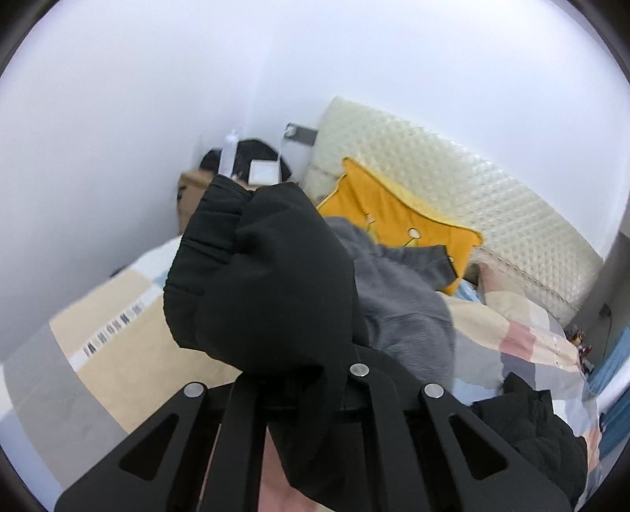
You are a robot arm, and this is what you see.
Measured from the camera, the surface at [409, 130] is eight hundred twenty millimetres away.
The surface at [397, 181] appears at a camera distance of eight hundred ninety-five millimetres.
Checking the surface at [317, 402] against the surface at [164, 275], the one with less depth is the surface at [317, 402].
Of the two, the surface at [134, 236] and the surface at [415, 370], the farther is the surface at [134, 236].
